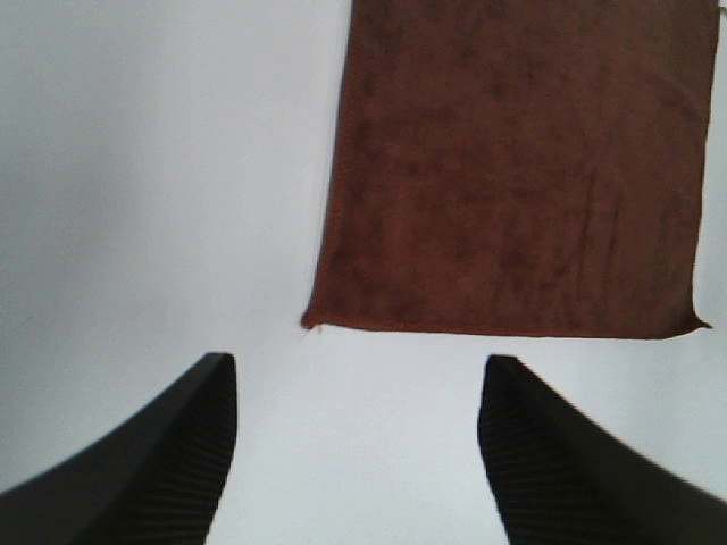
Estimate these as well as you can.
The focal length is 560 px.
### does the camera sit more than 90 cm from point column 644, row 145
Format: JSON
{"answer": false}

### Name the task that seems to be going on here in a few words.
Possibly folding or handling a cloth.

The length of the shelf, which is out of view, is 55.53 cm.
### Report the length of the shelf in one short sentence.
The shelf is 55.53 cm long.

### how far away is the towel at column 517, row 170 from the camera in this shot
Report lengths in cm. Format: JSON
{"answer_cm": 31.6}

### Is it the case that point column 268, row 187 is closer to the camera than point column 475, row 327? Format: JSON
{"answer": true}

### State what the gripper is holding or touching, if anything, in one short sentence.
The gripper doesn't appear to be holding or touching anything.

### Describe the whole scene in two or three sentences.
A dark reddish-brown cloth lies flat on a plain, pale surface, running out of view at the top. Two dark gripper fingers reach in from the bottom edge. Nothing else is clearly visible on the surface.

